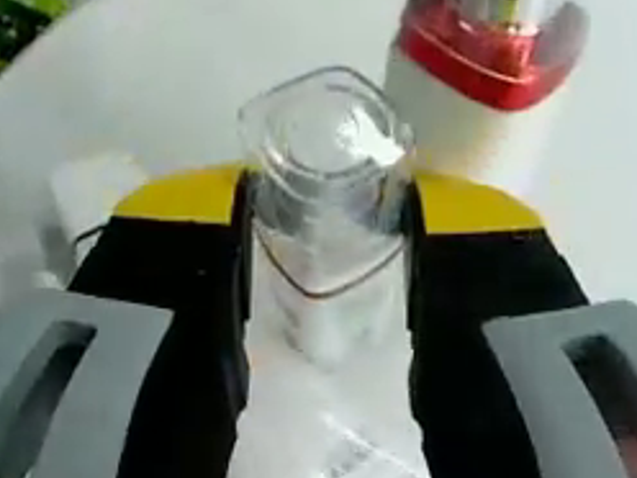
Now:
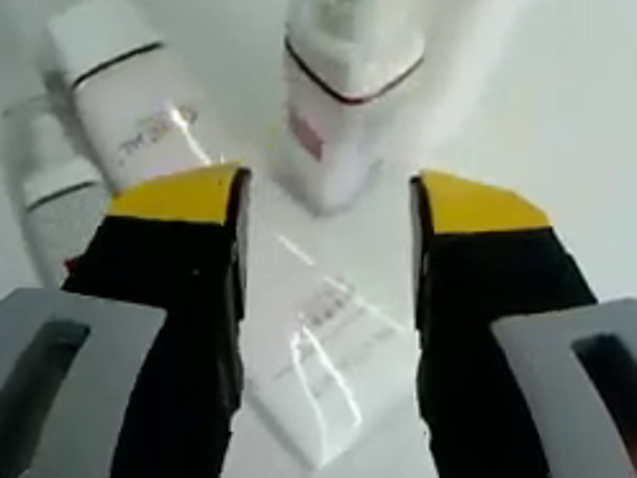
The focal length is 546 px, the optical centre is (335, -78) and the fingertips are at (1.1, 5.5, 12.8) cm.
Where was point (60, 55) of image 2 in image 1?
[59, 210]
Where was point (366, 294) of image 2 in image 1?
[388, 449]
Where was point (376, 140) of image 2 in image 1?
[358, 316]
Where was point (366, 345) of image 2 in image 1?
out of view
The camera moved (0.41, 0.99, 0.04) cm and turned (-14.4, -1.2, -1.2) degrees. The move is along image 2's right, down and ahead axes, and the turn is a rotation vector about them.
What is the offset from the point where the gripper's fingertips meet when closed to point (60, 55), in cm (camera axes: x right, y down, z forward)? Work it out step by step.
Same point in image 1: (59, 210)
Lens distortion: too large to triangulate
Depth by eye ≈ 18.1 cm
Right of the camera ≈ -10.3 cm
Down from the camera ≈ 5.0 cm
From the fingertips = (right, down, depth) - fingertips = (-10.3, 5.0, 18.1) - (1.1, 5.5, 12.8) = (-11.4, -0.5, 5.3) cm
Between the fingers? no
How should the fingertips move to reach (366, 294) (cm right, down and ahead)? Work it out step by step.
Same point in image 1: (388, 449)
Lens distortion: too large to triangulate
Depth by eye ≈ 15.0 cm
Right of the camera ≈ 1.0 cm
Down from the camera ≈ 12.3 cm
From the fingertips = (right, down, depth) - fingertips = (1.0, 12.3, 15.0) - (1.1, 5.5, 12.8) = (-0.1, 6.8, 2.2) cm
Between the fingers? no
